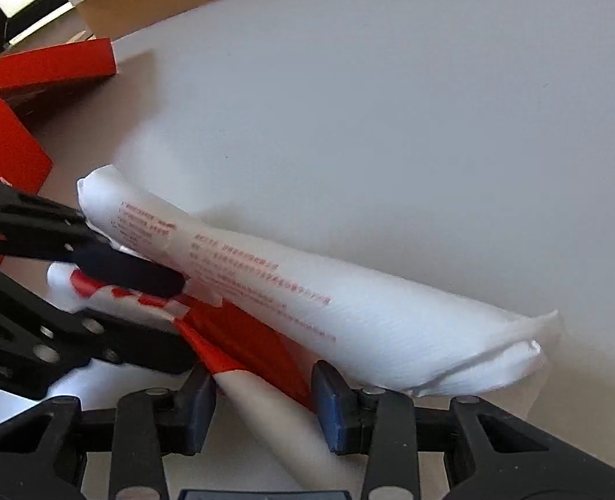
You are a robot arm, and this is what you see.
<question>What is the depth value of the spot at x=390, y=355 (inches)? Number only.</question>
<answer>4</answer>
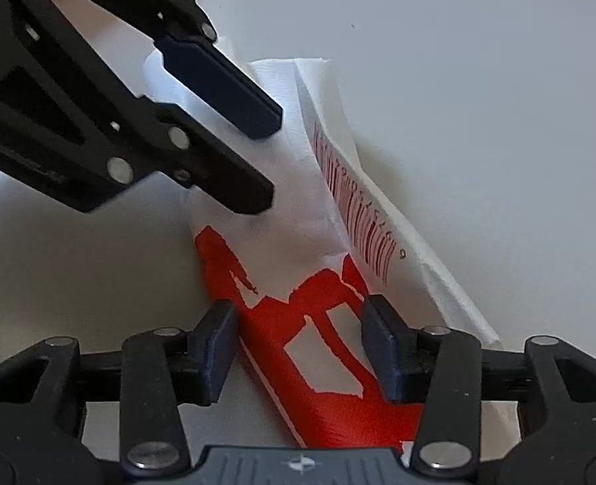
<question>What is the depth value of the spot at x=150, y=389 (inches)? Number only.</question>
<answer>3</answer>
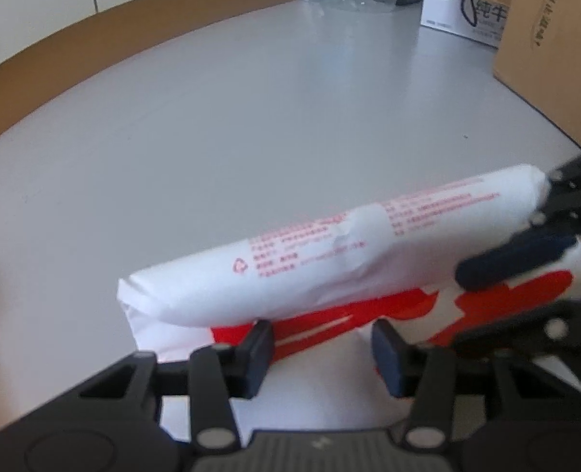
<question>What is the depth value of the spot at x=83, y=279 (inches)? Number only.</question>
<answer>8</answer>
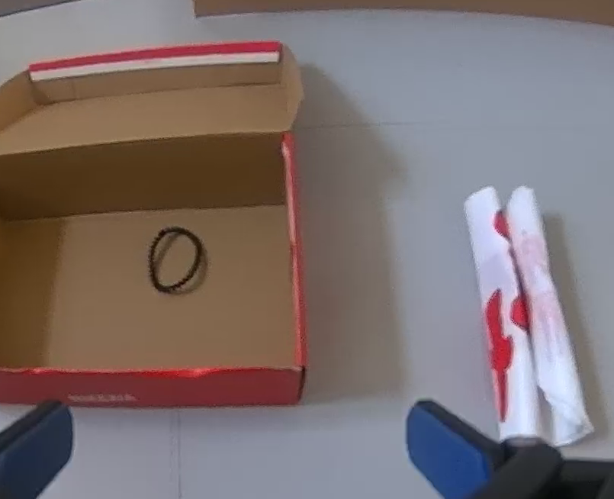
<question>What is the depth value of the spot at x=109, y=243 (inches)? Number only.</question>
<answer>20</answer>
